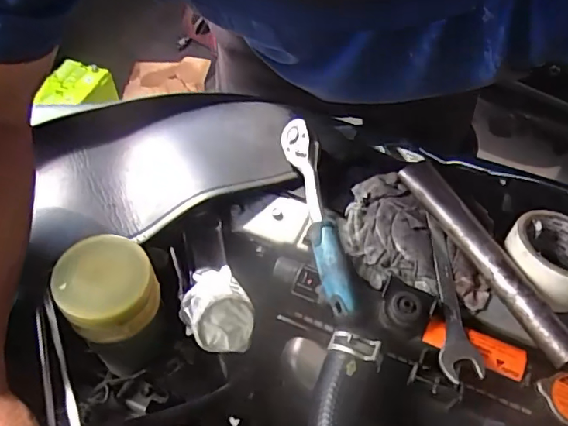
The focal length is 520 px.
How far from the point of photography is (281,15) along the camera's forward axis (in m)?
0.314

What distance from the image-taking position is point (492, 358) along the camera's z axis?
1.476 ft

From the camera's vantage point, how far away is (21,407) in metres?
0.390

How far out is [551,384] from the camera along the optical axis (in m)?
0.411

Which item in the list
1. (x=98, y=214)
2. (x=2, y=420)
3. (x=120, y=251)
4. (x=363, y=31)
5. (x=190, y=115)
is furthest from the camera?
(x=190, y=115)

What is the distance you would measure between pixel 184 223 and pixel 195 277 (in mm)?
56

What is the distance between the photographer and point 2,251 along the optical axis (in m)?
0.411

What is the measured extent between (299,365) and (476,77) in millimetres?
335

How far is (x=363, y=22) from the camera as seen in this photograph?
299 mm

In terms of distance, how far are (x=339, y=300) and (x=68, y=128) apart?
0.340m

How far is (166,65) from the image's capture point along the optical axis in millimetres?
2138

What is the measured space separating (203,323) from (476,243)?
267 millimetres

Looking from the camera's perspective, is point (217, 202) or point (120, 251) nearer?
point (120, 251)

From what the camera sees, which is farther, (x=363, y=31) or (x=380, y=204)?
(x=380, y=204)

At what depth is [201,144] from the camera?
613 mm

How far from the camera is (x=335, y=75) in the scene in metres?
0.373

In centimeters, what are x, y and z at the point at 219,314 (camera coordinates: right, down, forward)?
(-5.6, 8.8, 45.9)

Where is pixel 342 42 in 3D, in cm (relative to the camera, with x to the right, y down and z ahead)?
(3.7, -10.7, 32.5)

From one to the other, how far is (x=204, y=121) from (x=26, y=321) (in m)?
0.292

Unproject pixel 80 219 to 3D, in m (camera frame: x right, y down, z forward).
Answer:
(-0.194, 0.006, 0.509)

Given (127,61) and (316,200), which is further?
(127,61)

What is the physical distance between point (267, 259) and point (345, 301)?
0.393 ft

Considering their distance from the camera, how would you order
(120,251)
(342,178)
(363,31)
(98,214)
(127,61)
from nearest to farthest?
(363,31), (120,251), (98,214), (342,178), (127,61)
